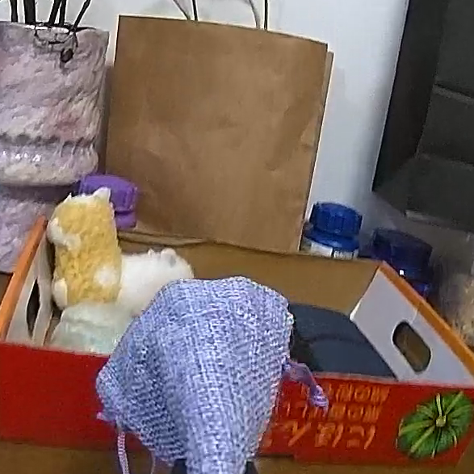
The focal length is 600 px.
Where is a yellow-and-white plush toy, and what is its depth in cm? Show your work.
Location: (81, 225)
Endpoints: (55, 251), (117, 245)
Size in the image = sqrt((117 - 55)**2 + (251 - 245)**2) = 62 px
Actual size ~ 5.1 cm
Distance = focal length * actual size / size in the image = 600 * 5.1 / 62 = 49.4 cm
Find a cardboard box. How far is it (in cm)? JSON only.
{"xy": [46, 397], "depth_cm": 33.2}
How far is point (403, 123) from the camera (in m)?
0.55
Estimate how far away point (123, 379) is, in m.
0.16
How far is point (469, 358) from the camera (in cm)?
40.7
